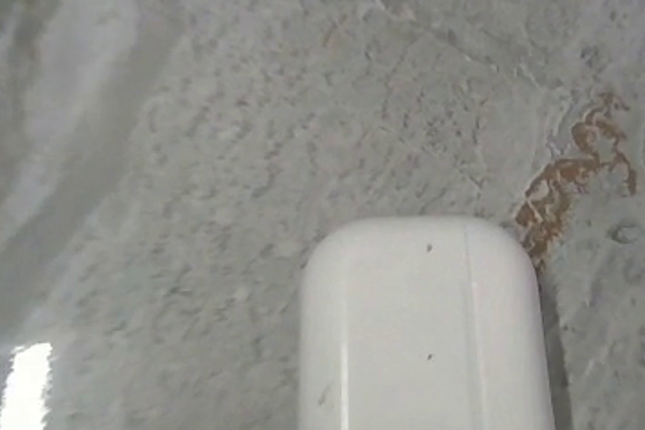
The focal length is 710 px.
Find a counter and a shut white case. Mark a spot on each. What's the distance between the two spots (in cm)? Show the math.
Counter: at (161, 78), depth ~ 16.2 cm
Shut white case: at (427, 382), depth ~ 11.9 cm
Offset in the image plane ~ 8.5 cm
Depth offset = 16.2 - 11.9 = 4.3 cm
Straight-line distance = sqrt(offset in the image plane**2 + depth offset**2) = sqrt(8.5**2 + 4.3**2) = 9.5 cm
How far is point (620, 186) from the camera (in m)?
0.160
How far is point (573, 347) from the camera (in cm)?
14.4
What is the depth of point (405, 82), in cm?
16.7
